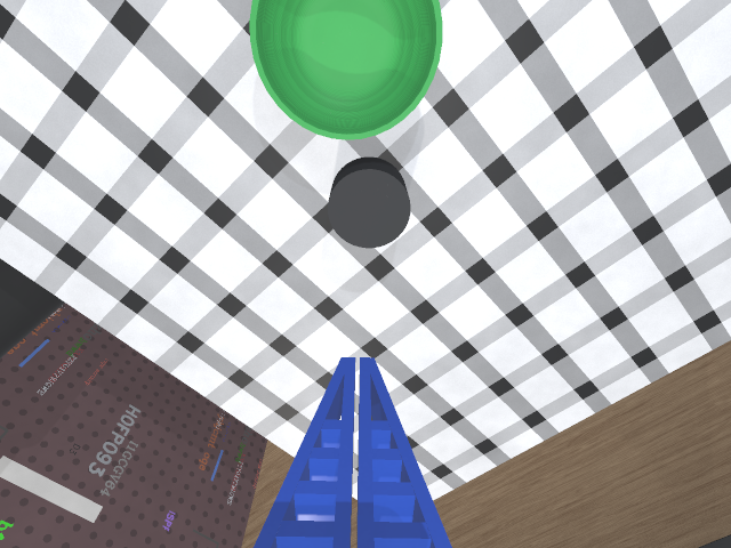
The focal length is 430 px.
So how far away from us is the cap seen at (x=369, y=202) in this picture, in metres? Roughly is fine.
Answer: Estimated at 0.25 m.
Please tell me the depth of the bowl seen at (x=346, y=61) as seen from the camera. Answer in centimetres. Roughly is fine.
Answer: Looks like 23 cm.
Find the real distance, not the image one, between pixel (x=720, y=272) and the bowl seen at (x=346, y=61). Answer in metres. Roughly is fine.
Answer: Roughly 0.29 m in a straight line.
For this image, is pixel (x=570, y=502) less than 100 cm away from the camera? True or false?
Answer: False.
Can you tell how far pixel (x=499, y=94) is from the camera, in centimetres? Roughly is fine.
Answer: Pixel (x=499, y=94) sits about 25 cm away.
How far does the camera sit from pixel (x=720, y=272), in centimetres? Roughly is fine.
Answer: Depth: 30 cm.
